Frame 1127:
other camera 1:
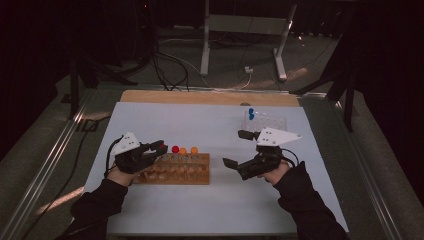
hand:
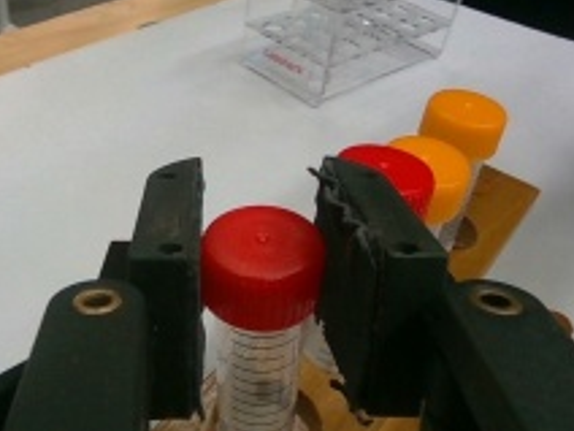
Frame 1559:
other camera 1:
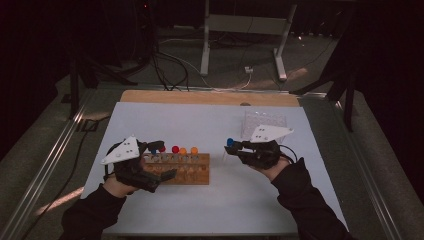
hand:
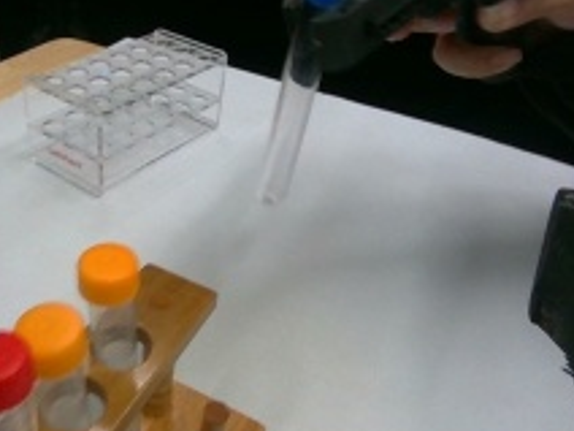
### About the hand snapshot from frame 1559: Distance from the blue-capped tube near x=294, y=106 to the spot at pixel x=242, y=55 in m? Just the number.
0.986

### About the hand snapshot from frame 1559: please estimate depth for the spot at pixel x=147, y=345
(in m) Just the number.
0.224

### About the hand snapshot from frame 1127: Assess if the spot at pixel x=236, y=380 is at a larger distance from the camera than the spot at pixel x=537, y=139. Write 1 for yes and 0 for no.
0

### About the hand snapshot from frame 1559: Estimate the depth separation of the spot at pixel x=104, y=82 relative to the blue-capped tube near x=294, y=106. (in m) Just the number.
0.180

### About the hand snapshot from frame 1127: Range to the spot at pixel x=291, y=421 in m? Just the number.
0.106

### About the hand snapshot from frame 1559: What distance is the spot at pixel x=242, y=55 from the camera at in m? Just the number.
1.182

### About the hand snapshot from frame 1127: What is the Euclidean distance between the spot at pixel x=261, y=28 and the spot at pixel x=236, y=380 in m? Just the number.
0.359

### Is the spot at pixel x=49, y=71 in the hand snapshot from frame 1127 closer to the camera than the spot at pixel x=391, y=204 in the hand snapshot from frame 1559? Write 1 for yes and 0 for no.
1

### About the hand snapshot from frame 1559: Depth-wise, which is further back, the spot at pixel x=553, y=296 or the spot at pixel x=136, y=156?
spot at pixel x=136, y=156

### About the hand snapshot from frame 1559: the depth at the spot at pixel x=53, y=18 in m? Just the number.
1.482

